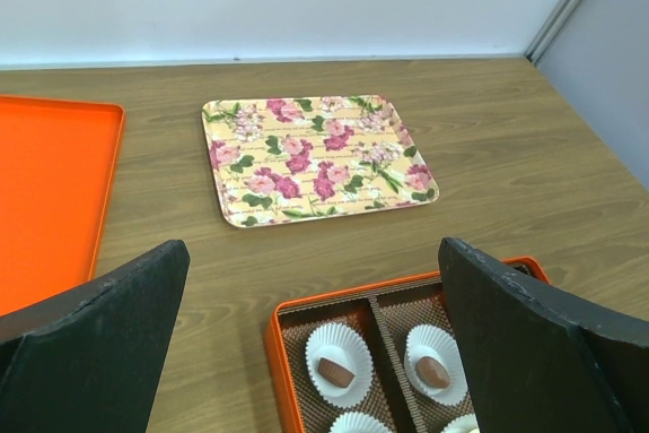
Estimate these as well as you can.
How wide is the white pleated paper cup at (333,341) from the gripper's point of view?
=> Approx. 2.5 inches.
checking depth order, the floral tray or the chocolate at (331,372) nearer the camera?
=> The chocolate.
What depth does the camera see the white pleated paper cup at (333,341) at?
=> Approx. 17.4 inches.
